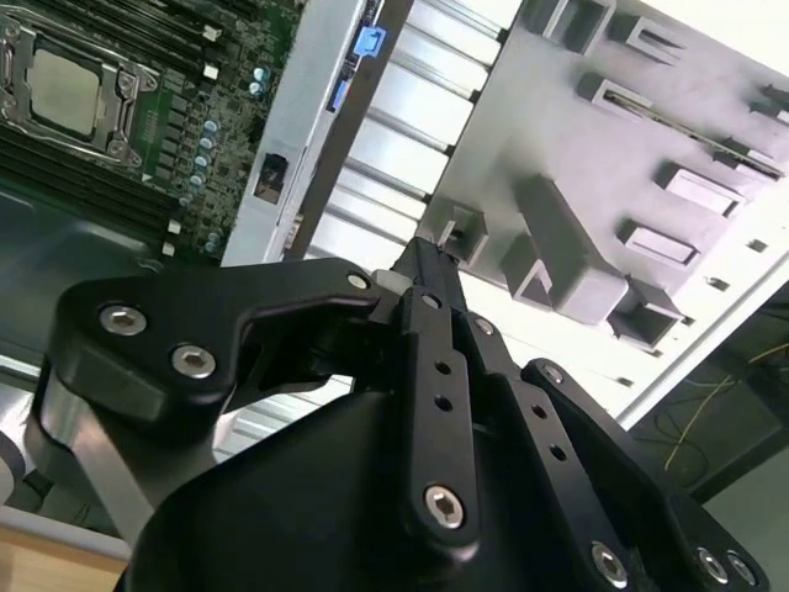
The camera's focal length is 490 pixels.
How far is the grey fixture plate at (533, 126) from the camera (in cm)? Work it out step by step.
True size: about 20.2 cm
Edge pixels: (479, 101), (730, 221)
Size in pixels = sqrt((730 - 479)^2 + (221 - 101)^2) = 278 px
Distance from the camera = focal length * true size / size in pixels = 490 * 20.2 / 278 = 35.6 cm
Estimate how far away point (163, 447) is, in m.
0.070
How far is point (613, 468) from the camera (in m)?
0.099
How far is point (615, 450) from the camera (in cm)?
10.0
